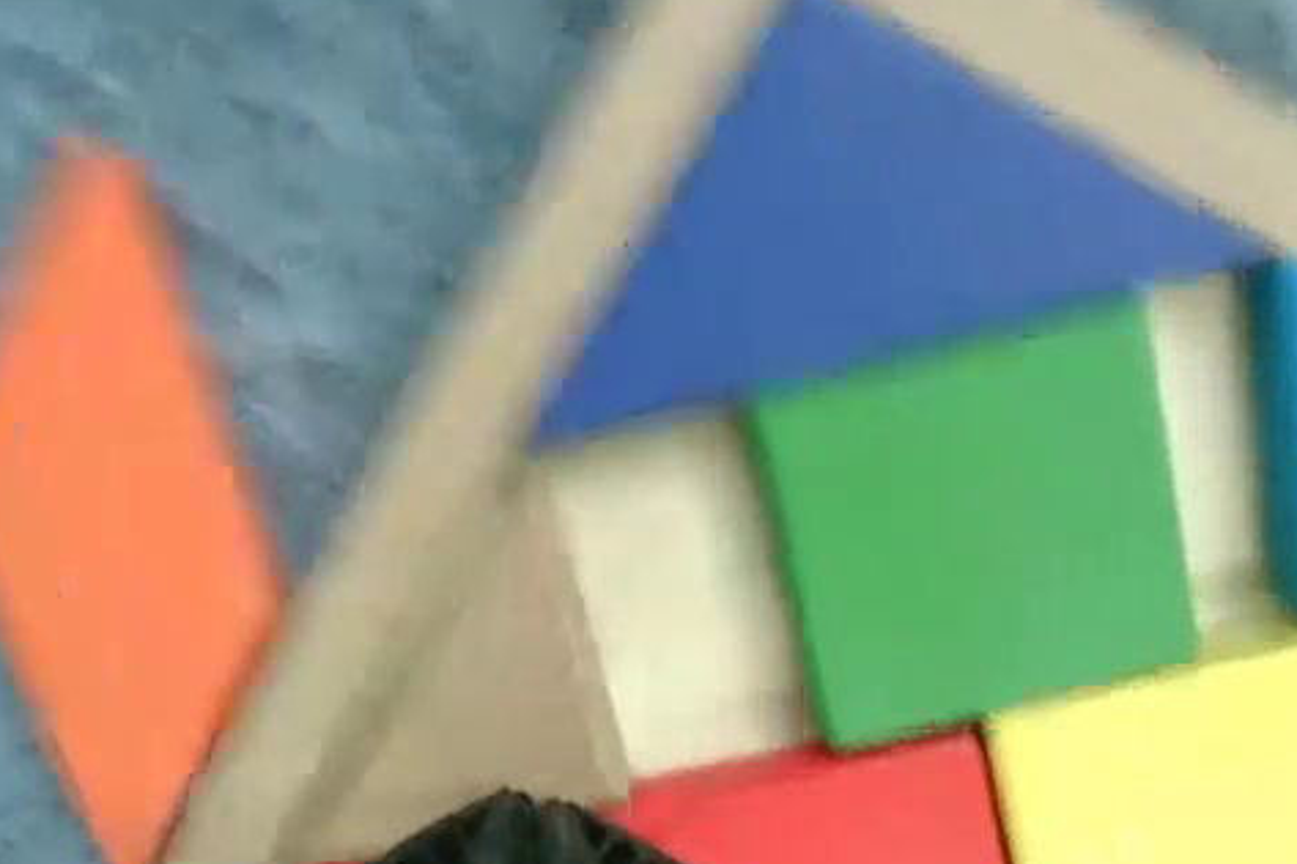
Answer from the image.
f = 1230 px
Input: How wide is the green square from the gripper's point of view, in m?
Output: roughly 0.035 metres
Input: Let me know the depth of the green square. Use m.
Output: roughly 0.112 metres
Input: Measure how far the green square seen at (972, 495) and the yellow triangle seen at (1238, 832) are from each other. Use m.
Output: roughly 0.043 metres
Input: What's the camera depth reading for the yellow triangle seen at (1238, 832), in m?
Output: roughly 0.119 metres
